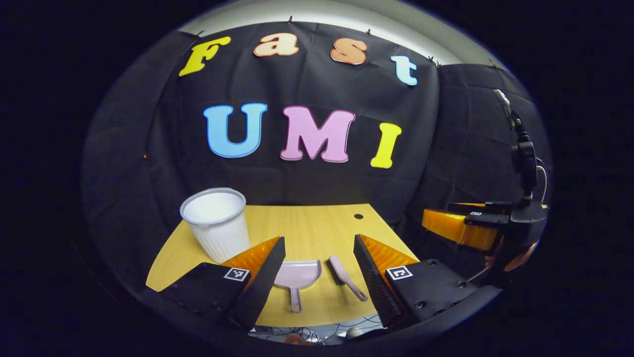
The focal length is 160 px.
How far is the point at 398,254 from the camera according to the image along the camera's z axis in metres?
0.092

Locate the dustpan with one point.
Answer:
[298, 275]

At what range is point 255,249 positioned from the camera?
0.108 m

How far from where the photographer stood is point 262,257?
96 mm

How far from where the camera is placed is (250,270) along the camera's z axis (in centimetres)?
7.7

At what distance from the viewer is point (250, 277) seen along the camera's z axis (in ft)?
0.226

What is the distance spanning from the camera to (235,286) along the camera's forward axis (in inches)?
2.08

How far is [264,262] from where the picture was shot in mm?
92

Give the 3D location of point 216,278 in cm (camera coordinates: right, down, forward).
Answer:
(-5.3, 5.9, 5.5)

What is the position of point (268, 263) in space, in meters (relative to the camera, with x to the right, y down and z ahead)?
(-0.035, 0.068, 0.098)

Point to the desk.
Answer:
[317, 225]

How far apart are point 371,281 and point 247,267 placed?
80mm

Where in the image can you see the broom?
(346, 277)

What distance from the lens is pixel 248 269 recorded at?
77mm

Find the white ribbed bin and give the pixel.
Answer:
(217, 223)
